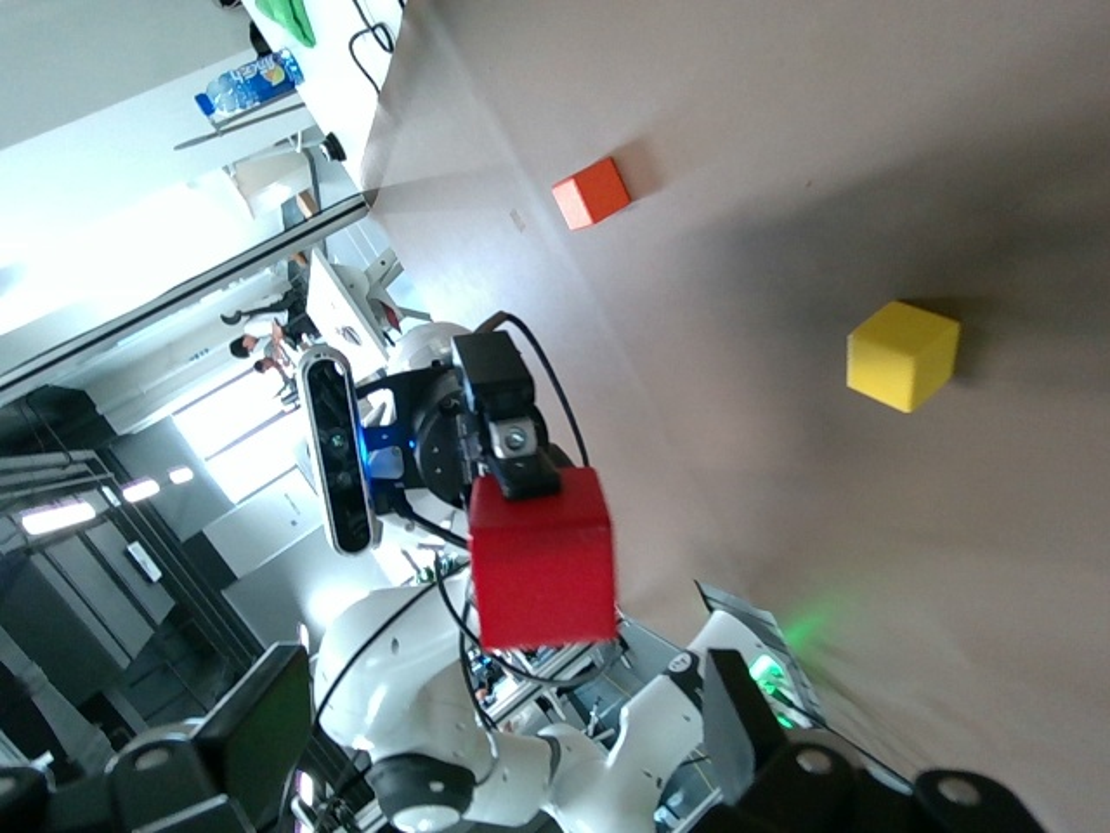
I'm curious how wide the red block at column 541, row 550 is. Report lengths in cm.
7.1 cm
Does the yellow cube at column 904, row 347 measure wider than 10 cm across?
no
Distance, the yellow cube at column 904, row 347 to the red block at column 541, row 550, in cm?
26.5 cm
